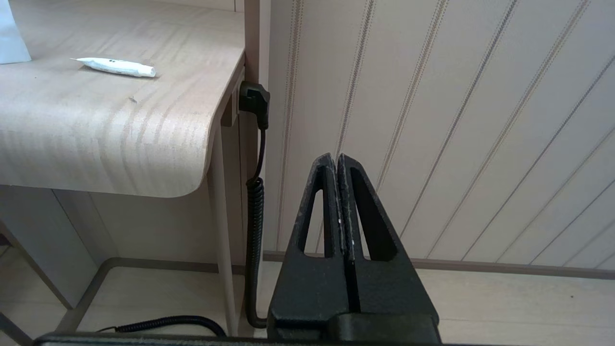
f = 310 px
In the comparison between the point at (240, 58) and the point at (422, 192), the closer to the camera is the point at (240, 58).
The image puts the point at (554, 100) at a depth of 59.4 cm.
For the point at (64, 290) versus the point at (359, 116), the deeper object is the point at (64, 290).
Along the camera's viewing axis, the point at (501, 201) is 77.6 cm out.
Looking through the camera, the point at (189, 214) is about 78.1 cm away.
